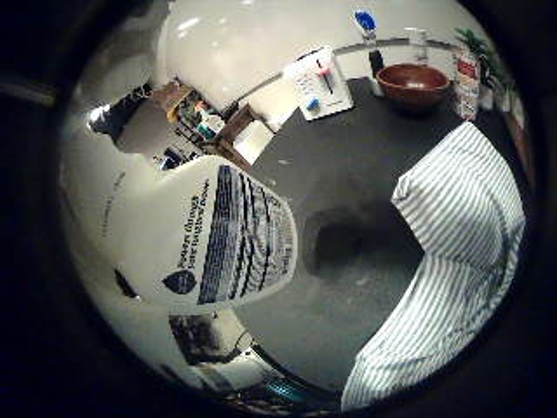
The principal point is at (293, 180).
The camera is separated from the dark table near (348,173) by 24.9 cm.
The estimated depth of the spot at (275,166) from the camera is 38.5 cm.
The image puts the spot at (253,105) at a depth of 109.8 cm.
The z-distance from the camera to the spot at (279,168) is 37.2 cm.
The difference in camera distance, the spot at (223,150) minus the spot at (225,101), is -22.6 cm.
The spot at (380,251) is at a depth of 14.9 cm.
